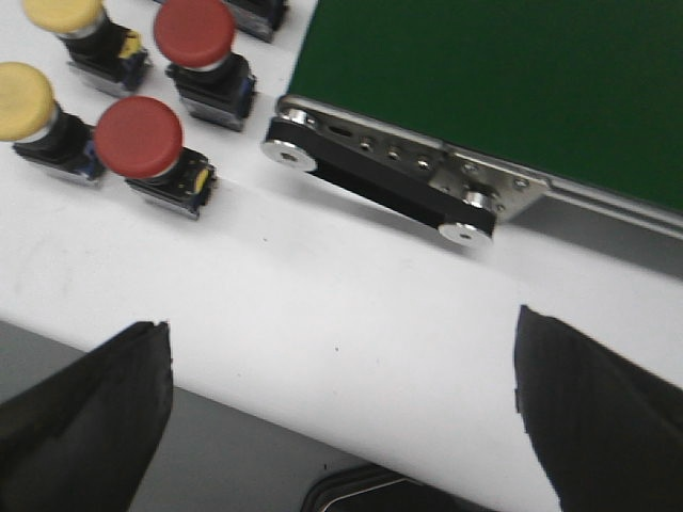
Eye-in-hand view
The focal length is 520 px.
- What's the red button at 139,132's width?
Options: 6.1 centimetres | 3.8 centimetres
- 3.8 centimetres
- Between the yellow button at 27,98 and the red button at 139,132, how far is it?
Options: 5.2 centimetres | 2.5 centimetres
- 5.2 centimetres
- What's the depth of the yellow button at 27,98 in this frame?
Options: 23.3 centimetres | 3.5 centimetres | 6.5 centimetres | 12.3 centimetres
- 23.3 centimetres
